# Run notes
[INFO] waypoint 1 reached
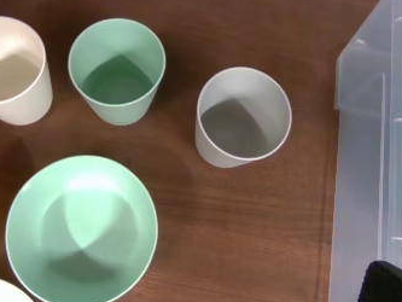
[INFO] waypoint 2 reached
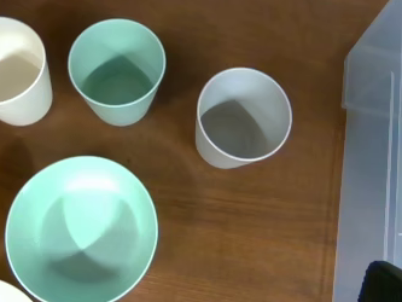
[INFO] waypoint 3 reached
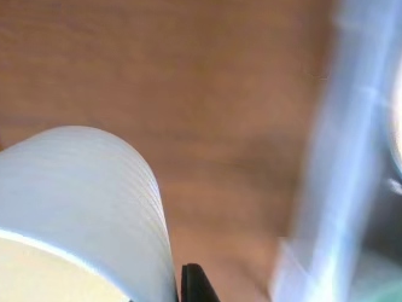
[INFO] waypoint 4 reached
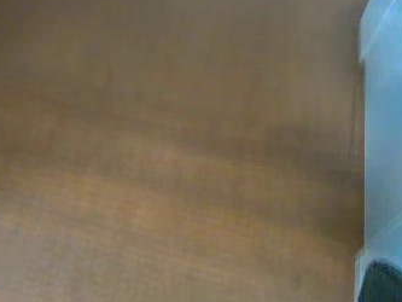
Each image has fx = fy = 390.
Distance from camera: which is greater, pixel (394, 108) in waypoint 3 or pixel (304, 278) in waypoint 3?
Farther: pixel (304, 278) in waypoint 3
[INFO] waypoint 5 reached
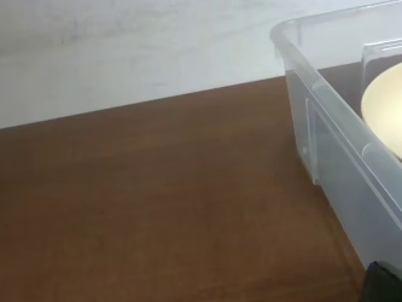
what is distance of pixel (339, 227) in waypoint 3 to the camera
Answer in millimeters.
Roughly 390 mm.
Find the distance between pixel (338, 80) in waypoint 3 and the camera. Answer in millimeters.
Estimated at 366 mm.
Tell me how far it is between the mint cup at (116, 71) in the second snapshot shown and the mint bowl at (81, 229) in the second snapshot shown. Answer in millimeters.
Straight line: 154 mm.
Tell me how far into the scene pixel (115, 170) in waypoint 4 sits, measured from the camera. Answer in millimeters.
The depth is 321 mm.
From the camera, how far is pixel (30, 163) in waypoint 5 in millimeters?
519 mm or so.
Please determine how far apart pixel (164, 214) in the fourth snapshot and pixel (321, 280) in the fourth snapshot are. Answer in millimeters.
Just about 127 mm.
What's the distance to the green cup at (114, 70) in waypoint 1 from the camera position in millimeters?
About 380 mm.
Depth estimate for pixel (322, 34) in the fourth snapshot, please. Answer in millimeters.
Approximately 421 mm.
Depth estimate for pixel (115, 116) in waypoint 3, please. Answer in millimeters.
It's roughly 360 mm from the lens.
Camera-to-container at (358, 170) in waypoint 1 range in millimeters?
Its depth is about 348 mm.
